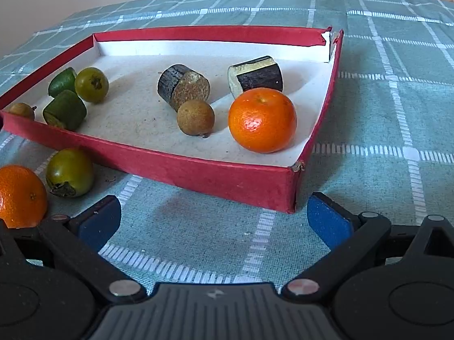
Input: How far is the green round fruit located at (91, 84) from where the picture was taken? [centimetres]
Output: about 27.5 centimetres
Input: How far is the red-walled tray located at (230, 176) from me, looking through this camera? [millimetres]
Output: about 151 millimetres
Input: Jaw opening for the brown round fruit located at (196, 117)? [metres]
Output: about 0.027 metres
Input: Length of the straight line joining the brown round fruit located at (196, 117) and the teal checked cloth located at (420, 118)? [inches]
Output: about 6.9 inches
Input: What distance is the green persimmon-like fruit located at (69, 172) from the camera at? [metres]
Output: about 0.177 metres
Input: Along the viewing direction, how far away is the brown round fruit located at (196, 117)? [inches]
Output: about 8.3 inches
